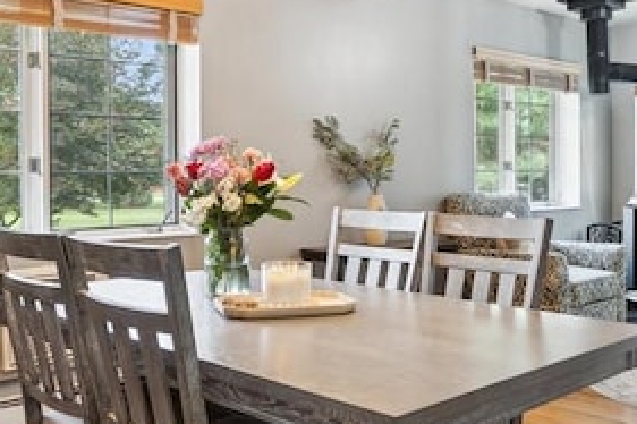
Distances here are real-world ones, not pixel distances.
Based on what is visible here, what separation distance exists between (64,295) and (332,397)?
732 mm

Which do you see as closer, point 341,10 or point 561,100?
point 341,10

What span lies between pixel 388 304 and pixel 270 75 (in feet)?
7.27

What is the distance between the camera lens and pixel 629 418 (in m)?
3.73

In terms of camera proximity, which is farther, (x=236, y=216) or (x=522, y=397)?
(x=236, y=216)

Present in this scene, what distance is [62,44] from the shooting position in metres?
3.51

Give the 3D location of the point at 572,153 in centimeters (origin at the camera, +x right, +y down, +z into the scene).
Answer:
(218, -52, 680)

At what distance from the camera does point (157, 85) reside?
3.90 meters

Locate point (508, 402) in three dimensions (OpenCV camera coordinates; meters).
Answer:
(0.38, 0.38, 1.58)

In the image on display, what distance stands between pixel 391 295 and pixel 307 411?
1.04 meters

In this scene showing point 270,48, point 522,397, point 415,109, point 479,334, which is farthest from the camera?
point 415,109

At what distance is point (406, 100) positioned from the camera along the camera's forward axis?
16.8 ft

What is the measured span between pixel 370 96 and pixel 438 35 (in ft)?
2.87

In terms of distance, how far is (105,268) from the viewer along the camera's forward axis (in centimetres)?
167

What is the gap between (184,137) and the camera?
3.93m

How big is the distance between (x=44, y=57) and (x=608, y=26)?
4762 millimetres

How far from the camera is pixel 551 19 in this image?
255 inches

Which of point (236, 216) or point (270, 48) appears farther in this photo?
point (270, 48)

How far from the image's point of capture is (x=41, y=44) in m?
3.43

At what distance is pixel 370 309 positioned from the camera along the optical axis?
2.26 m

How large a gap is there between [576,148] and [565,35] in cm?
97

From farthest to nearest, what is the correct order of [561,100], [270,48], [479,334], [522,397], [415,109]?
[561,100] > [415,109] > [270,48] > [479,334] > [522,397]

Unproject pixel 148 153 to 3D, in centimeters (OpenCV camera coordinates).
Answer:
(-85, -30, 387)
